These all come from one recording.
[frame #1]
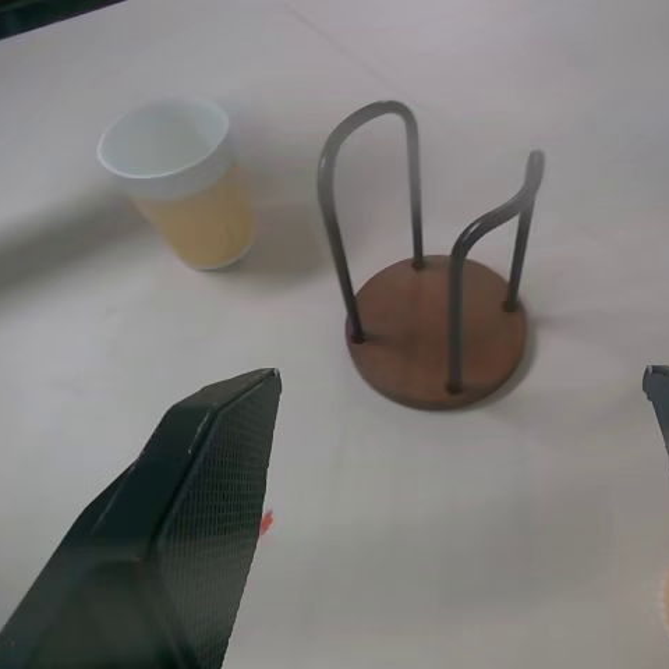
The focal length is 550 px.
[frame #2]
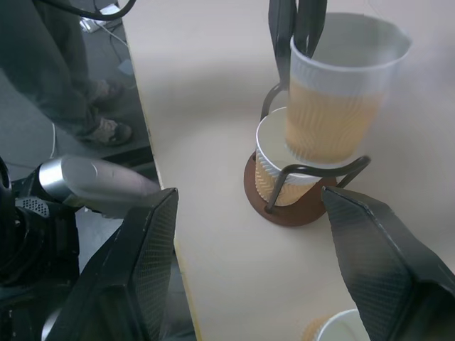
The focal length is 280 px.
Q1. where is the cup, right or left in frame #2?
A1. Right.

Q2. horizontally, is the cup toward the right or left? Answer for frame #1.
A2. Left.

